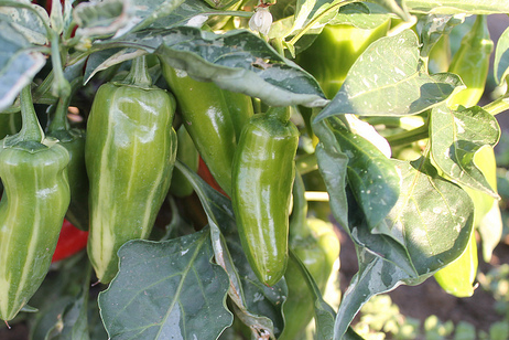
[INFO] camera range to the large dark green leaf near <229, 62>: 45.3 centimetres
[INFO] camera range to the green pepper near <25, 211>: 48.7 centimetres
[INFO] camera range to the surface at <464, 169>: 49.6 centimetres
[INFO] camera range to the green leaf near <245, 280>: 57.1 centimetres
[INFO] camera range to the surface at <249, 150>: 50.7 centimetres
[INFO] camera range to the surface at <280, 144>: 50.3 centimetres
